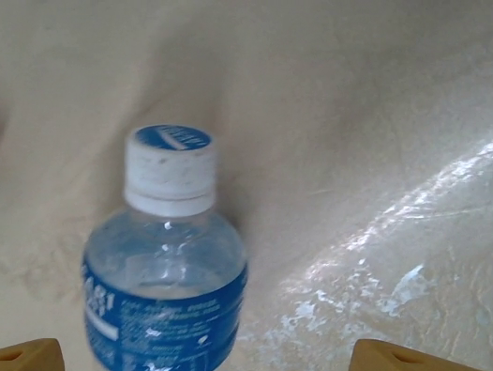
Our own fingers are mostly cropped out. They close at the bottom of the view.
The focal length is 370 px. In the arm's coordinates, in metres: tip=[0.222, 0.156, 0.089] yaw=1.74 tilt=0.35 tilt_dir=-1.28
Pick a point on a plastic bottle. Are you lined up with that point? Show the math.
Plastic bottle: at (165, 272)
Going straight down, the gripper lands at: (271, 218)
Gap right in the picture ≈ -0.024 m
Gap up in the picture ≈ 0.003 m
Picture right, in the arm's axes = (cos(yaw), sin(yaw)) = (cos(1.74), sin(1.74)) = (-0.168, 0.986)
Picture up, in the arm's axes = (-sin(yaw), cos(yaw)) = (-0.986, -0.168)
Move = gap right · picture right + gap up · picture up = -0.024 · (-0.168, 0.986) + 0.003 · (-0.986, -0.168) = (0.001, -0.024) m
Goal = tip + move = (0.222, 0.156) + (0.001, -0.024) = (0.223, 0.132) m
Length of the move = √(0.001² + (-0.024)²) = 0.024 m
Lined up (within 0.02 m)? 0.024 ≥ 0.02, so no
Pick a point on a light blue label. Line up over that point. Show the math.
Light blue label: at (155, 343)
Going straight down, the gripper lands at: (271, 218)
Gap right in the picture ≈ -0.025 m
Gap up in the picture ≈ -0.021 m
Picture right, in the arm's axes = (cos(yaw), sin(yaw)) = (cos(1.74), sin(1.74)) = (-0.168, 0.986)
Picture up, in the arm's axes = (-sin(yaw), cos(yaw)) = (-0.986, -0.168)
Move = gap right · picture right + gap up · picture up = -0.025 · (-0.168, 0.986) + (-0.021) · (-0.986, -0.168) = (0.025, -0.021) m
Goal = tip + move = (0.222, 0.156) + (0.025, -0.021) = (0.247, 0.135) m
Length of the move = √(0.025² + (-0.021)²) = 0.033 m
Lined up before the move (within 0.02 m)? 0.033 ≥ 0.02, so no
